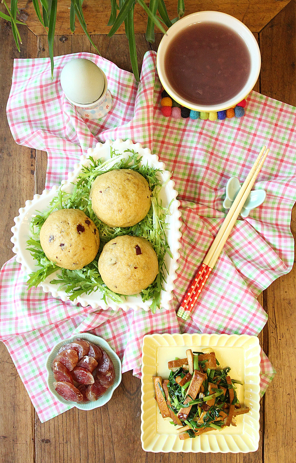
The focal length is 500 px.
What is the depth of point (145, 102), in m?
0.600
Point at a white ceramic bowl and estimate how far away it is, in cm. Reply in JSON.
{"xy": [68, 187], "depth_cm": 58.1}
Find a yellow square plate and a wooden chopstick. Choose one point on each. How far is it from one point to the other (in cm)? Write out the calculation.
Yellow square plate: pixel (226, 357), depth ≈ 61.4 cm
Wooden chopstick: pixel (220, 239), depth ≈ 60.8 cm
Gap in the image plane ≈ 14.6 cm
Depth gap = 61.4 − 60.8 = 0.6 cm
Distance = √(gap in the image plane² + depth gap²) = √(14.6² + 0.6²) = 14.6 cm
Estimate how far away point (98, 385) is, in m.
0.603
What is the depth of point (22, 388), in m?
0.636
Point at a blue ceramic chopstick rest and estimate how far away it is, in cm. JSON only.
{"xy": [250, 199], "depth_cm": 61.5}
